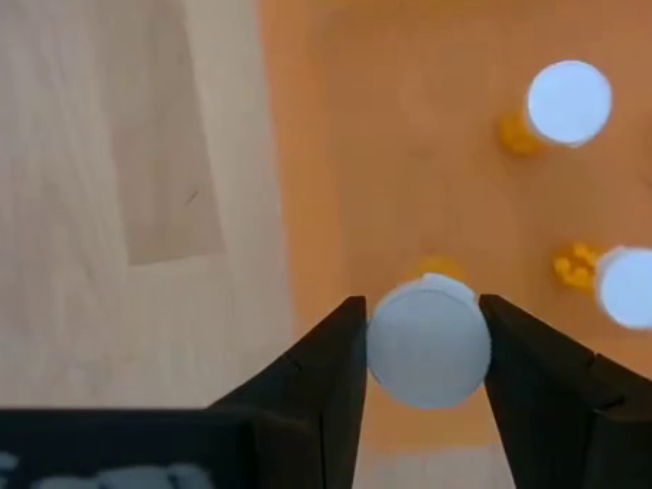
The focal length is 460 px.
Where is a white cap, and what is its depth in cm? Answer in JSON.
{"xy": [428, 338], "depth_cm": 10.1}
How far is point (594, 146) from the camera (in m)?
0.21
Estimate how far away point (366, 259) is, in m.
0.22
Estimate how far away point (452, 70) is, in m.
0.21
